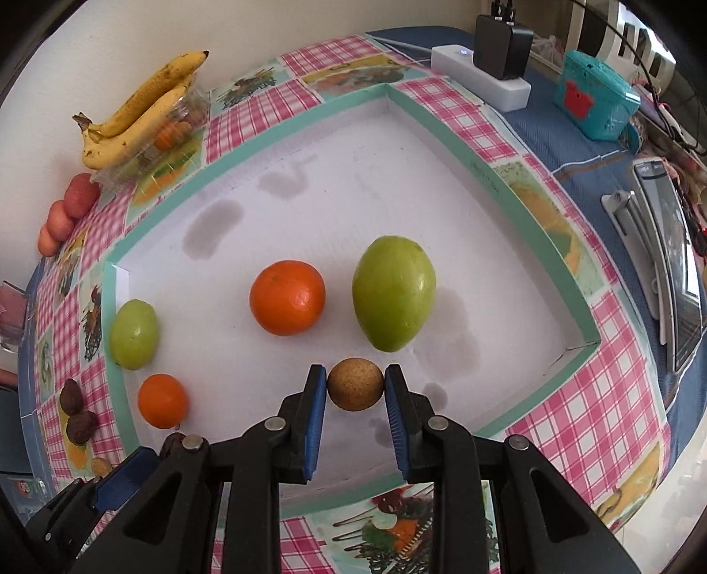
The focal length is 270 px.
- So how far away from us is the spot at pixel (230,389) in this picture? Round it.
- 15 centimeters
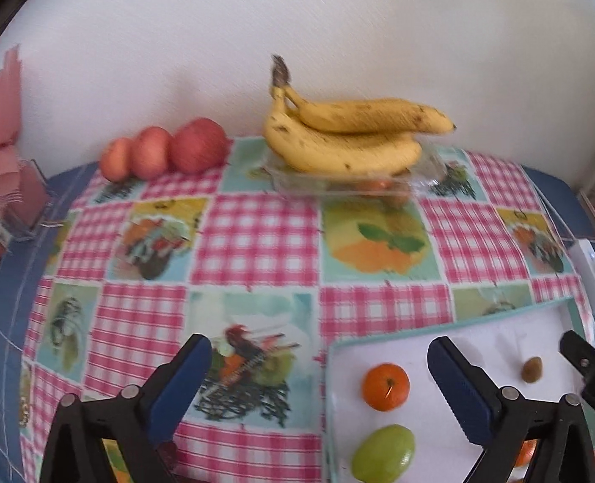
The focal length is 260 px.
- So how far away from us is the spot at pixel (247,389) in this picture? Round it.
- 18 centimeters
